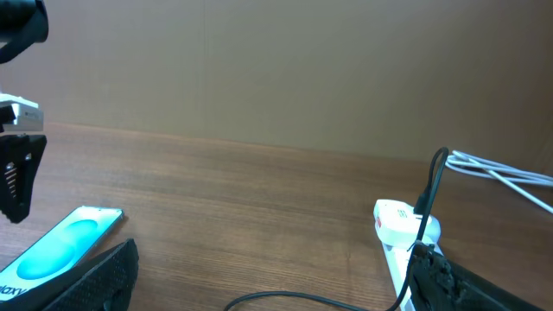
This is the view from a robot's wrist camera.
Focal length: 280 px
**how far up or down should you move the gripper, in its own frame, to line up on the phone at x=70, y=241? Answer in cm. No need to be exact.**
down 16

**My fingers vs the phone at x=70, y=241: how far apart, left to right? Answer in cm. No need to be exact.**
left 24

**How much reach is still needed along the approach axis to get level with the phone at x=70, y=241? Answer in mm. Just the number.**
183

